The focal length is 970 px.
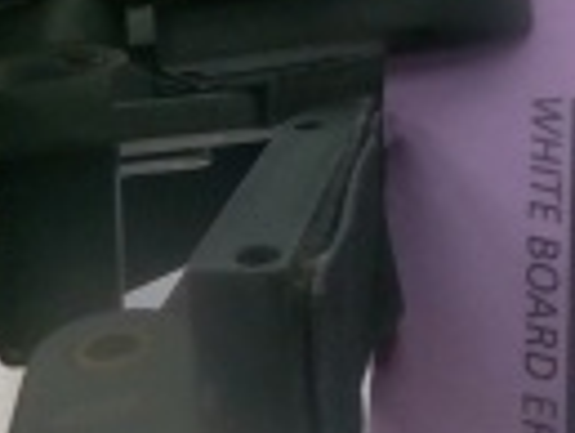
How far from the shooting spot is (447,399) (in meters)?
0.091

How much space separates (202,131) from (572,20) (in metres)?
0.076

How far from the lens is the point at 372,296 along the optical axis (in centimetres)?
8.9

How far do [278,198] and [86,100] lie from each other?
0.077 meters

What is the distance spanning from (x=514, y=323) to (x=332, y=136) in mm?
25

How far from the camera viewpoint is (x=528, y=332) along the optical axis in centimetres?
8.9

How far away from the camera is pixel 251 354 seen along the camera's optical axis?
0.074 meters

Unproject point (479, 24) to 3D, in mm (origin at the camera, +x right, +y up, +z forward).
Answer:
(18, 18, 91)

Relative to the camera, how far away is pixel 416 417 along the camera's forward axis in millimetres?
91

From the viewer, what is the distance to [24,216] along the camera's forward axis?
15.4cm

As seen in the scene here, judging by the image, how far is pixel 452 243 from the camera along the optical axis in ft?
0.300

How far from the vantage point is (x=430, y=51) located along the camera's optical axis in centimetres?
9.1

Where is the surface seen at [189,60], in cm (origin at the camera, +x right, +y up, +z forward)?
(-0.9, 1.5, 9.7)

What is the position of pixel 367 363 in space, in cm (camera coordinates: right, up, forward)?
(0.8, -1.3, 9.0)

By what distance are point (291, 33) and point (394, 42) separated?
10mm

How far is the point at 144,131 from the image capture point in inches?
6.04
